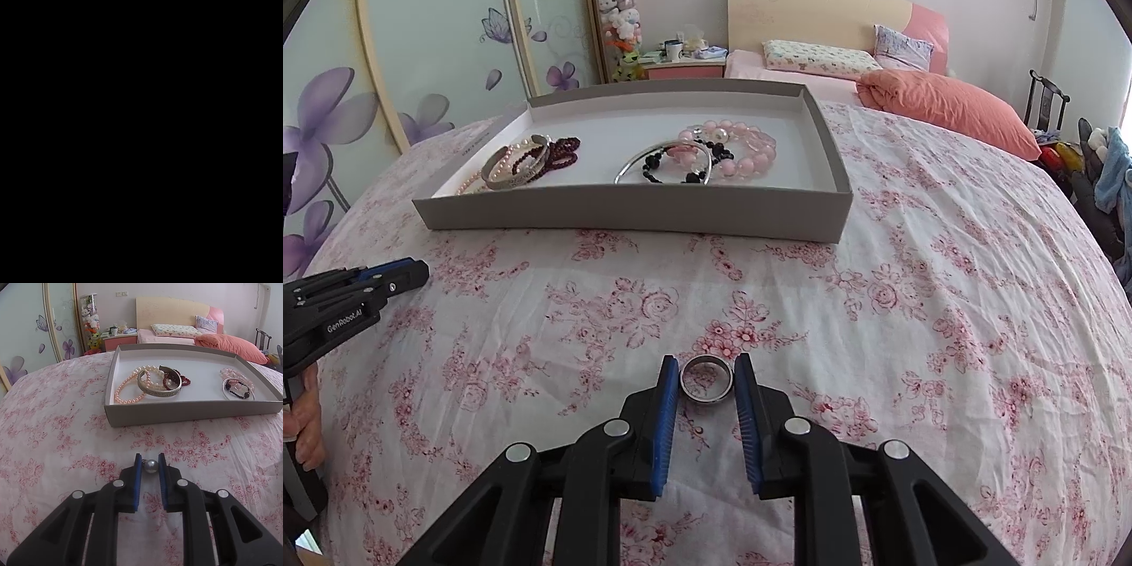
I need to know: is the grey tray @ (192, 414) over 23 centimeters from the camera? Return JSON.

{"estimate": false}

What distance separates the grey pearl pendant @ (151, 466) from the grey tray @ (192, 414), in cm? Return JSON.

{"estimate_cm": 7.8}

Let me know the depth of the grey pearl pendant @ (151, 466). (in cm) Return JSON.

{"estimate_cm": 11.5}

